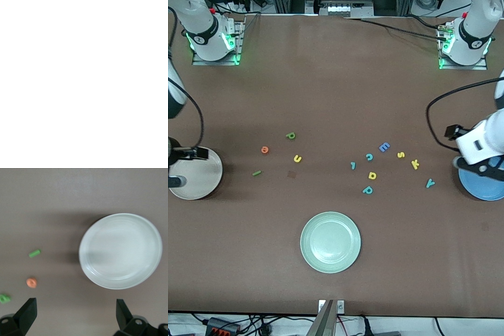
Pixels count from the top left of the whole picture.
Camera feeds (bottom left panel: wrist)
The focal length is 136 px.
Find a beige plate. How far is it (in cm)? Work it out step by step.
Pixel: (120, 251)
Opposite edges: (78, 251), (162, 251)
Size in the image = 162 − 78 = 84 px
Real size ≈ 20.1 cm
Depth = focal length × real size / size in the image = 136 × 20.1 / 84 = 32.5 cm
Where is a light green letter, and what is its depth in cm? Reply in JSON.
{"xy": [4, 298], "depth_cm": 40.1}
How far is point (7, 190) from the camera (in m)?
0.300
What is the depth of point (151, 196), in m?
0.304
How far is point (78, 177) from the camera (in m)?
0.291
